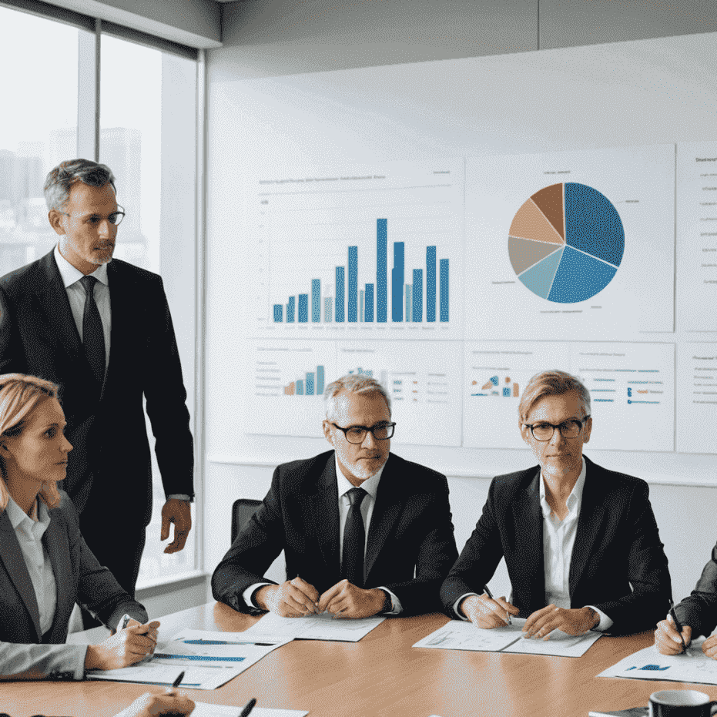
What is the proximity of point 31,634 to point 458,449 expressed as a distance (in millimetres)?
3333

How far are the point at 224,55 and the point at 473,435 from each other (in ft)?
8.05

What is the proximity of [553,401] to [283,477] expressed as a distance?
2.70 ft

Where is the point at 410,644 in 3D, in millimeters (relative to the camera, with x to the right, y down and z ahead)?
(117, 636, 2579)

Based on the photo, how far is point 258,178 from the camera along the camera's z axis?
6.20 metres

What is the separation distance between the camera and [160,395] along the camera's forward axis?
162 inches

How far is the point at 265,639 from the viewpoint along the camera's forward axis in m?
2.59

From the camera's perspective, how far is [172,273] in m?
6.37

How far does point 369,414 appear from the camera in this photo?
10.8ft

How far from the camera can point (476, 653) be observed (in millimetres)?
2489

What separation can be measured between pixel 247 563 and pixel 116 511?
84cm

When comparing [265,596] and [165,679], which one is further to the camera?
[265,596]

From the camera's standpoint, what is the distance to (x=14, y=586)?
8.15ft

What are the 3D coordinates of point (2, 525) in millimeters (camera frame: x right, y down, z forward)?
(-759, 357, 2524)

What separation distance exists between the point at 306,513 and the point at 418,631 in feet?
2.39

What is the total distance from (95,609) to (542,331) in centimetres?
310

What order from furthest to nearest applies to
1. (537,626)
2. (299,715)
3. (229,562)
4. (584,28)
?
1. (584,28)
2. (229,562)
3. (537,626)
4. (299,715)

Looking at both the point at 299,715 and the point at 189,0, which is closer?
the point at 299,715

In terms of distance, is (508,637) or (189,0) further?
(189,0)

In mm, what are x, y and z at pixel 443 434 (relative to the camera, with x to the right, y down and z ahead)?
(417, 372, 5666)

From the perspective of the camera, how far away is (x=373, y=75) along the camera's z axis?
585 cm

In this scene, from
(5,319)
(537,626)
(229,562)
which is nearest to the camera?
(537,626)

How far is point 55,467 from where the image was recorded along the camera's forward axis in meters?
2.60
